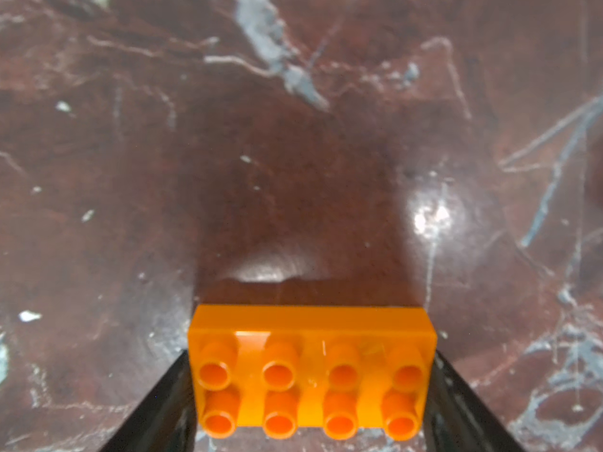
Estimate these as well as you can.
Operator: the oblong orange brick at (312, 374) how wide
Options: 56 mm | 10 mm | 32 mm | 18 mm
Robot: 32 mm
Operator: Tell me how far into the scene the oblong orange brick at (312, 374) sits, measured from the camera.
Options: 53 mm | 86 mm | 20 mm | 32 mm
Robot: 86 mm
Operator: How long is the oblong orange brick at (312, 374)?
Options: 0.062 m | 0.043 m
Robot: 0.062 m
